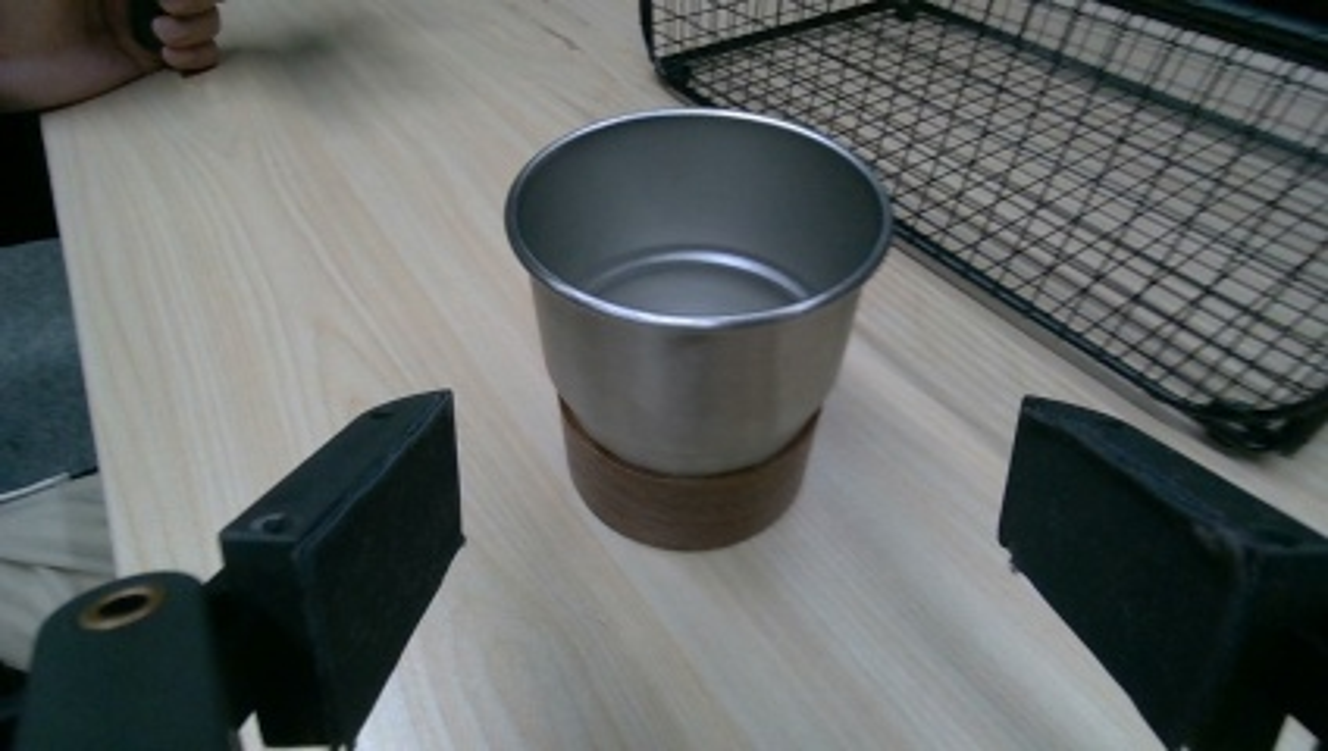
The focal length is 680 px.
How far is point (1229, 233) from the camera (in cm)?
27.4
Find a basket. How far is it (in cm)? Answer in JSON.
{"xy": [1091, 136], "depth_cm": 33.0}
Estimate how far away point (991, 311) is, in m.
0.244
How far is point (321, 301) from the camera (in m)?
0.245
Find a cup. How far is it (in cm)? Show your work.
Position in the image: (700, 217)
Endpoints: (669, 110), (778, 515)
Apparent size = √((778 − 669)² + (515 − 110)²) = 419 px
Real size ≈ 10.6 cm
Depth = focal length × real size / apparent size = 680 × 10.6 / 419 = 17.2 cm
